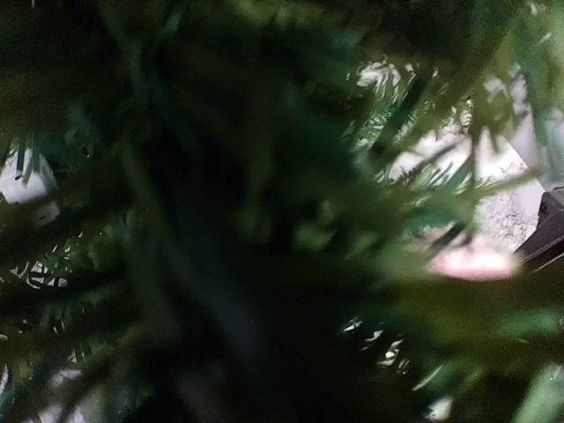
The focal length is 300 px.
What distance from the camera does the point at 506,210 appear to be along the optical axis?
1.144 feet
